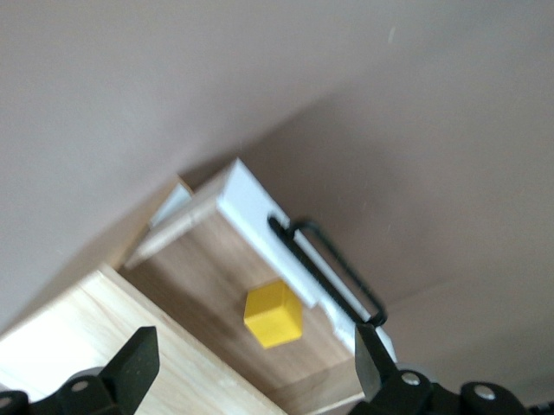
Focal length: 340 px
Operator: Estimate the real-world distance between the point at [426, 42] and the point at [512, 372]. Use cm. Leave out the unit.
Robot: 61.1
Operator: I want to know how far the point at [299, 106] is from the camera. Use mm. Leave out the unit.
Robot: 424
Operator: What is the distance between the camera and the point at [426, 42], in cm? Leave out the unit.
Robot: 37.2
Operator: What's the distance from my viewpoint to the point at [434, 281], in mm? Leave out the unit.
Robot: 535
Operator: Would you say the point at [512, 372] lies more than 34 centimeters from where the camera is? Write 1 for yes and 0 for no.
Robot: 1
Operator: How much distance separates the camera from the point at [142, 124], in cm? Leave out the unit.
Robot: 45.4
